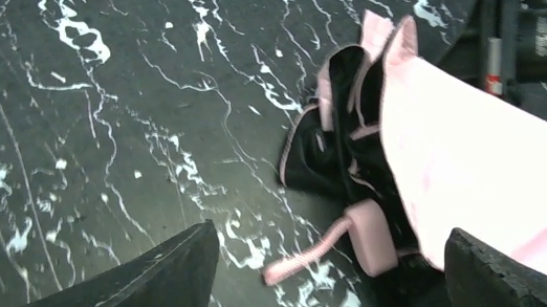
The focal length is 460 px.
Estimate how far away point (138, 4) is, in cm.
35.5
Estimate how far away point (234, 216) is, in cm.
33.8
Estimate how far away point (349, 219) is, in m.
0.338
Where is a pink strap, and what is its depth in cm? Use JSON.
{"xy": [288, 266], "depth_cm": 33.9}
